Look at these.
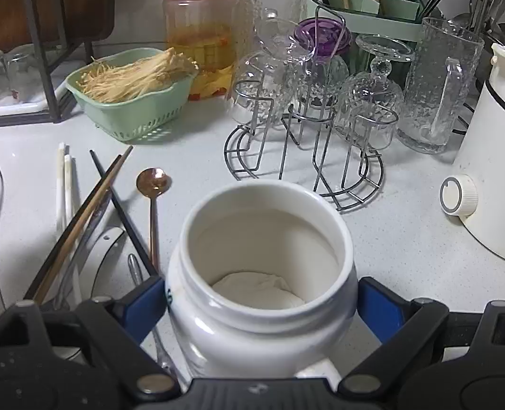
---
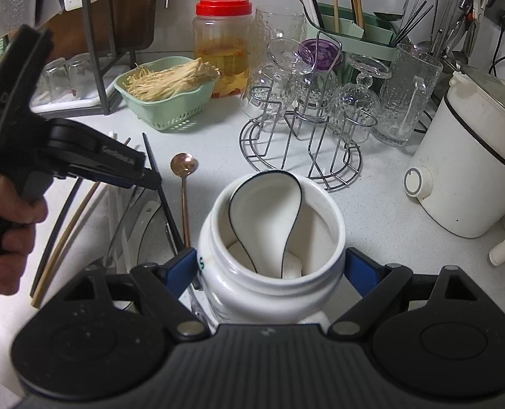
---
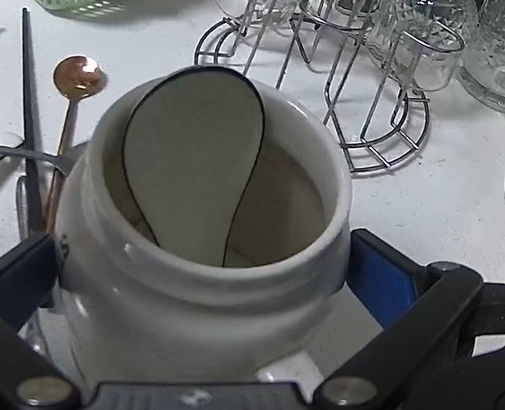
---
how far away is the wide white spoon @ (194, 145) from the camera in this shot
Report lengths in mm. approximately 124mm
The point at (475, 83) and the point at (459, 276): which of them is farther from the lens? the point at (475, 83)
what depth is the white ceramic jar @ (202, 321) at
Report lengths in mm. approximately 92mm
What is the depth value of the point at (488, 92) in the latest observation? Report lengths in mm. approximately 377mm
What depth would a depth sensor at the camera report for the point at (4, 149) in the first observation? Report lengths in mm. approximately 362mm
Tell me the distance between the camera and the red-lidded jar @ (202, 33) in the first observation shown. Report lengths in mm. approximately 400mm
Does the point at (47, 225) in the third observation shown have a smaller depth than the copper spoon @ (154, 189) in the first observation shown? yes
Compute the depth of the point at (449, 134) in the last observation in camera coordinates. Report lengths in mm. approximately 351mm
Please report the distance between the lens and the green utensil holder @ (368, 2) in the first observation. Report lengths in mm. approximately 365mm
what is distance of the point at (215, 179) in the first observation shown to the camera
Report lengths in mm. approximately 338mm
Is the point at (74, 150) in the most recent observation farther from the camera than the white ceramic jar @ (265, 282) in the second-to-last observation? yes
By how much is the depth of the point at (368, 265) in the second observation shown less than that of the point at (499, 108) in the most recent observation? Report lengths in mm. 278mm
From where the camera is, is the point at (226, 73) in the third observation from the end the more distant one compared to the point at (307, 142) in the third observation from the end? yes
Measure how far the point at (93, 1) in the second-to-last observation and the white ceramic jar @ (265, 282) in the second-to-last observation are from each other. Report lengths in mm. approximately 454mm
